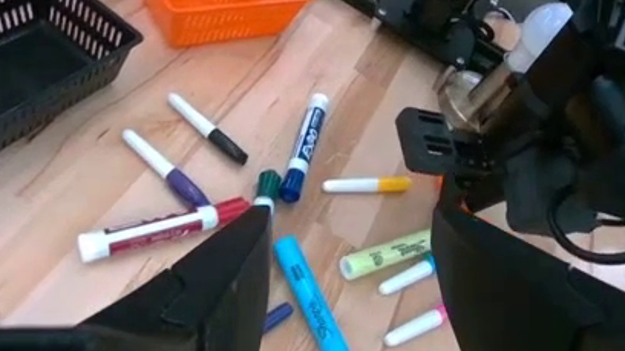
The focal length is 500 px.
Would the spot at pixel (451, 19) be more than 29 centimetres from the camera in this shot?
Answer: yes
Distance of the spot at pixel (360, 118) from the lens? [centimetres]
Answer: 50 centimetres
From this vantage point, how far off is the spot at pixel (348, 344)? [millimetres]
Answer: 365 millimetres
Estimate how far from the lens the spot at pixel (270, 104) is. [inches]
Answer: 18 inches
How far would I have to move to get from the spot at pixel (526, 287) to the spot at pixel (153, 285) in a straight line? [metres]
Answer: 0.05 metres
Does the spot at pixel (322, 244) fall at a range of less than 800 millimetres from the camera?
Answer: yes
